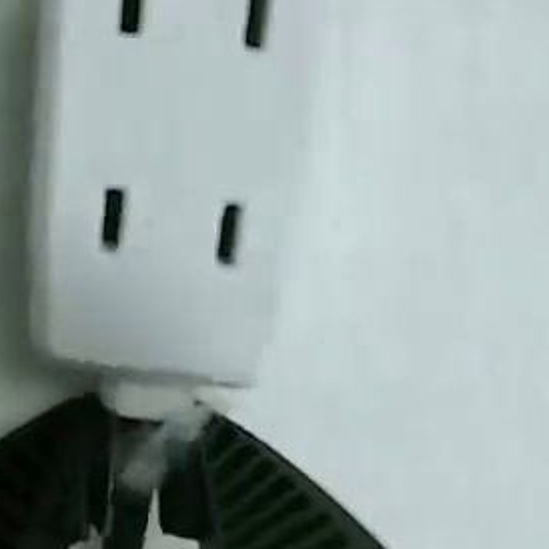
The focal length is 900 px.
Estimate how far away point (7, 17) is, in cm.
10.5
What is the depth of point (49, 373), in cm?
11.8
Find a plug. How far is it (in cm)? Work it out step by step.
Location: (185, 11)
Endpoints: (38, 129), (307, 153)
Apparent size = √((307 - 38)² + (153 - 129)²) = 270 px
True size ≈ 2.8 cm
Depth = focal length · true size / apparent size = 900 · 2.8 / 270 = 9.3 cm
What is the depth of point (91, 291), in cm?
9.8
